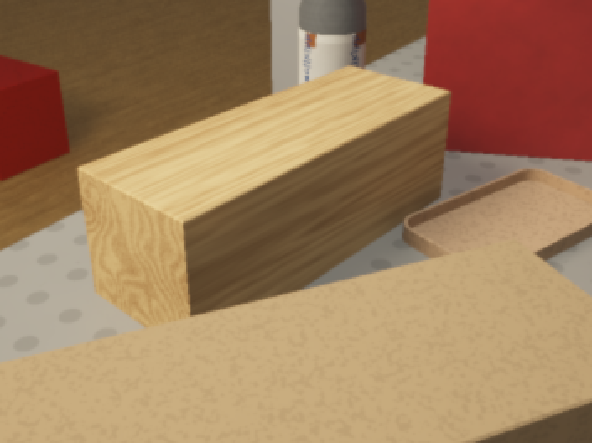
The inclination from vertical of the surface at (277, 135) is 90 degrees.
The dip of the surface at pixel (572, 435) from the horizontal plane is 90 degrees.
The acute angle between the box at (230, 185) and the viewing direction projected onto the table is 42 degrees.
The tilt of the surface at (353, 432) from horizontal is 0 degrees.
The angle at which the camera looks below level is 30 degrees.
